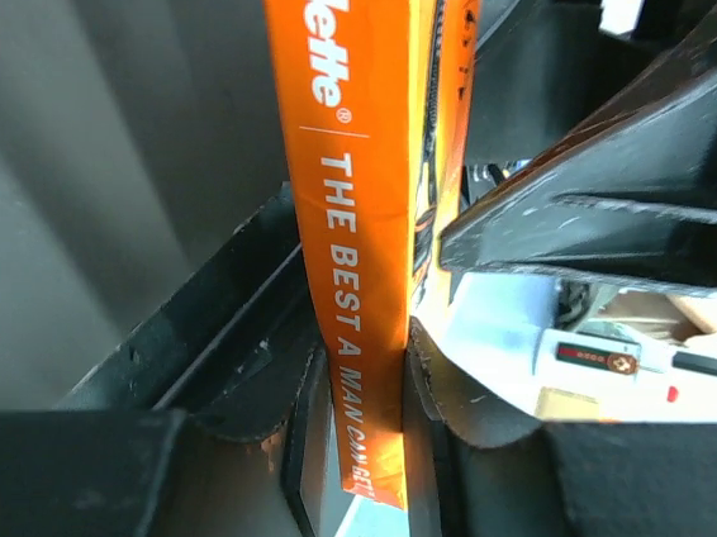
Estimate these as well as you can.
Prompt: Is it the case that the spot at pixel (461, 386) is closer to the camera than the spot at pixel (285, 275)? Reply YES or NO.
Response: YES

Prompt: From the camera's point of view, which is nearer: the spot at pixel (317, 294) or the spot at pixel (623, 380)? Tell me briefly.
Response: It's the spot at pixel (317, 294).

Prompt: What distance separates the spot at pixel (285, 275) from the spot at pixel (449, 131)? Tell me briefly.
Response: Close to 8.6 cm.

